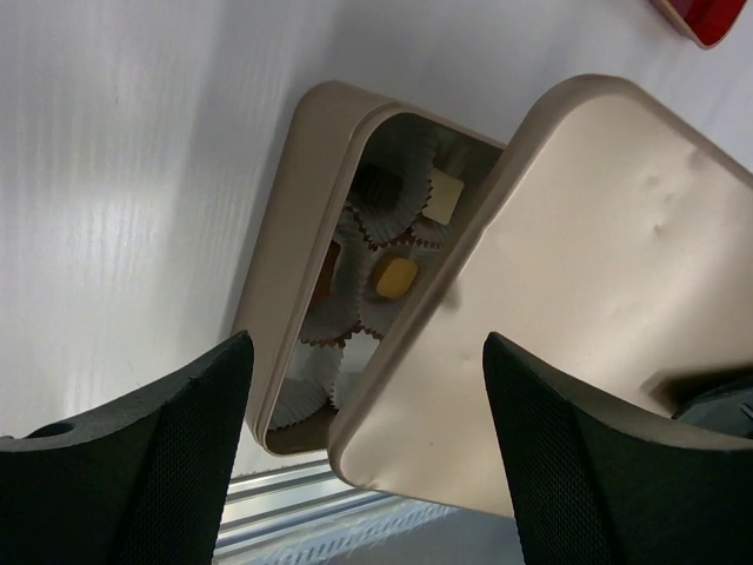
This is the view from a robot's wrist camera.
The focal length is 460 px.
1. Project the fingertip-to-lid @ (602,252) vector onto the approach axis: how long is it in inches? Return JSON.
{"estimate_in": 1.2}
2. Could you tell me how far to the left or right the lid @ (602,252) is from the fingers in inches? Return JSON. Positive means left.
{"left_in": -3.2}
